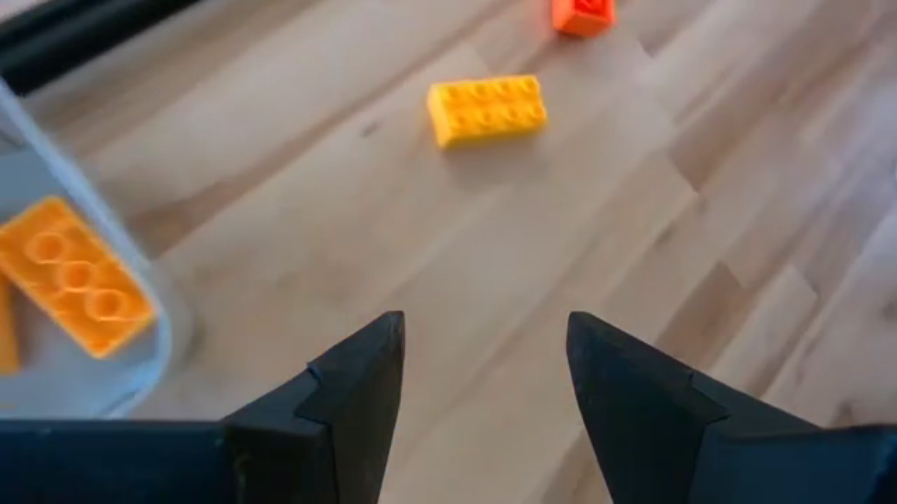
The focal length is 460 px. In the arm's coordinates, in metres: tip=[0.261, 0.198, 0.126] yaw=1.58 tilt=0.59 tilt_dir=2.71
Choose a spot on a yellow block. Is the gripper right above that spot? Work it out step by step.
Yellow block: at (488, 108)
Going straight down, the gripper lands at: (399, 338)
Gap right in the image: about 0.046 m
Gap up in the image: about 0.129 m
Image right, in the arm's axes = (cos(yaw), sin(yaw)) = (cos(1.58), sin(1.58)) = (-0.009, 1.000)
Image up, in the arm's axes = (-sin(yaw), cos(yaw)) = (-1.000, -0.009)
Move = gap right * image right + gap up * image up = 0.046 * (-0.009, 1.000) + 0.129 * (-1.000, -0.009) = (-0.129, 0.045) m
Goal = tip + move = (0.261, 0.198) + (-0.129, 0.045) = (0.132, 0.243) m
Length of the move = sqrt((-0.129)^2 + 0.045^2) = 0.137 m
Lined up (within 0.02 m)? 0.137 >= 0.02, so no
